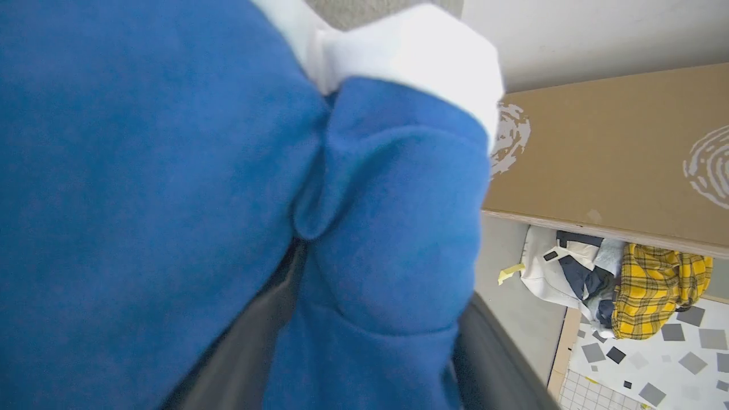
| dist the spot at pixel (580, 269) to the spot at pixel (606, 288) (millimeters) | 93 |
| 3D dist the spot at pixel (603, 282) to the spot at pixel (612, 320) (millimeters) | 122 |
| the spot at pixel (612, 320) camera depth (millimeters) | 862 |
